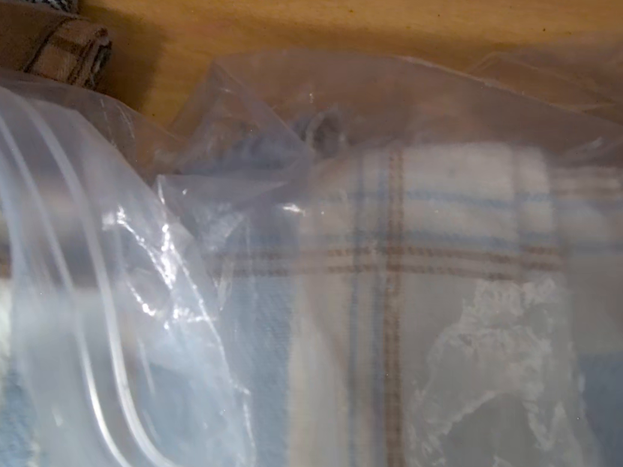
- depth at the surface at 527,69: 308 millimeters
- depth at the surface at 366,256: 170 millimeters
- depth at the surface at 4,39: 282 millimeters
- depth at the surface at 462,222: 177 millimeters
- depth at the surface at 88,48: 288 millimeters
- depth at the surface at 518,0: 326 millimeters
